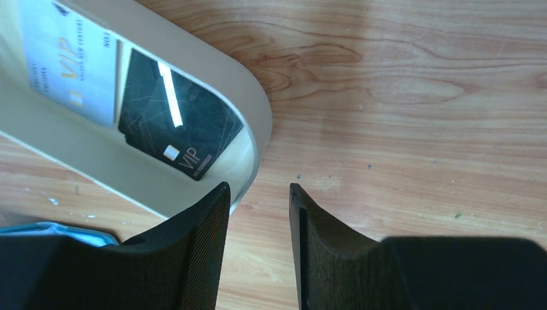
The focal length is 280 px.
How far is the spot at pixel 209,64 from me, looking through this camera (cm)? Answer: 13 centimeters
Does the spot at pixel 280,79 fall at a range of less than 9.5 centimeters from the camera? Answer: Nope
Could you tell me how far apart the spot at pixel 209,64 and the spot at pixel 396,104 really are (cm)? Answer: 10 centimeters
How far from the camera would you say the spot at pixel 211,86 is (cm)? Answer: 12 centimeters
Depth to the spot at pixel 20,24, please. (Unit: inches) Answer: 6 inches
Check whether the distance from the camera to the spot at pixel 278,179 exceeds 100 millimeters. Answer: Yep
